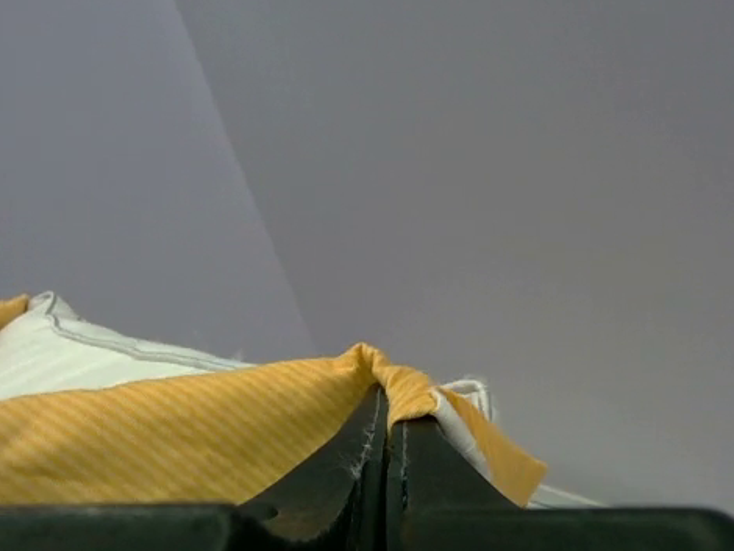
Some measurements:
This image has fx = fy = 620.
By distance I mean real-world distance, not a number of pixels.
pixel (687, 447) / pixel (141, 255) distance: 74.3cm
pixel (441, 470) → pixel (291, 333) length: 98.3cm
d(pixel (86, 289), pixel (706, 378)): 75.8cm
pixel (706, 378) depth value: 62.8cm
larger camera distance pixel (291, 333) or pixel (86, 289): Pixel (291, 333)
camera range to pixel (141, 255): 87.0cm
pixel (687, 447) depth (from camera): 68.4cm
